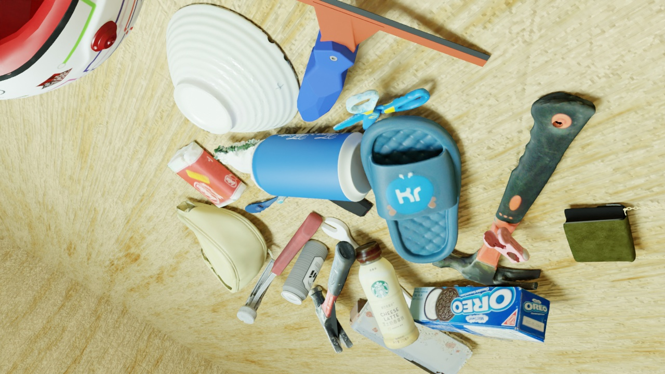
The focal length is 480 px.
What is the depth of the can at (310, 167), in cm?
57.8
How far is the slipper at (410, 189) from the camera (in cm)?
53.0
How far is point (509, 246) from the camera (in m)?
0.525
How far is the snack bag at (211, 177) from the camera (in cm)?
76.8
